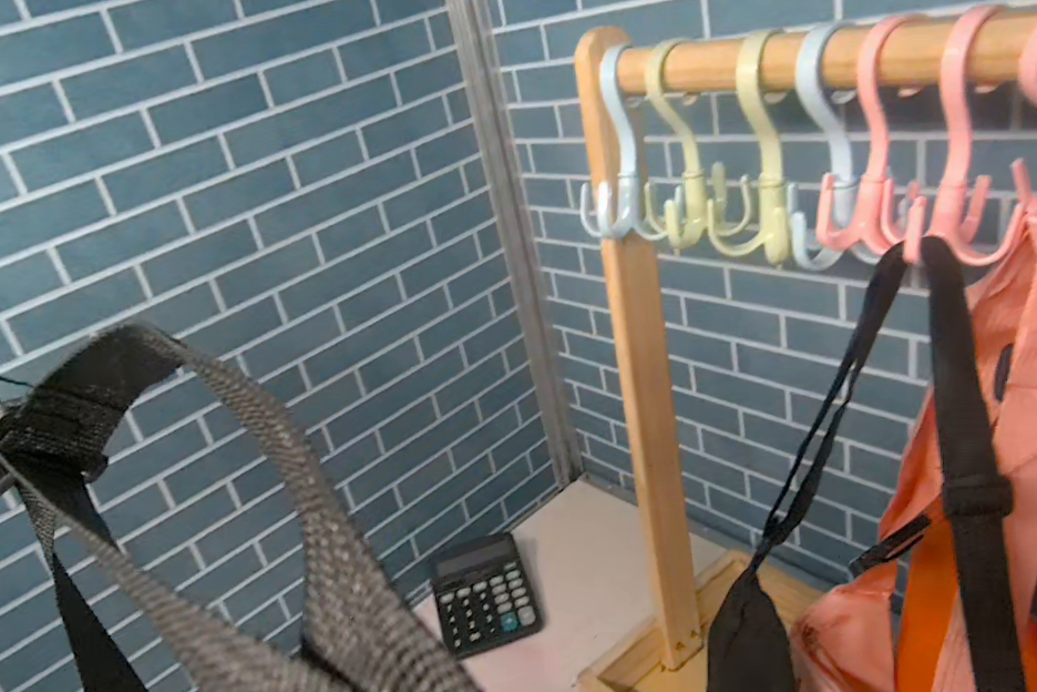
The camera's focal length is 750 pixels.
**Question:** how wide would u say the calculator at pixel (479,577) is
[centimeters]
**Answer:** Roughly 11.8 cm.

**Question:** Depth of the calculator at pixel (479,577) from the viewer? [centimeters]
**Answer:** 93.2 cm or so.

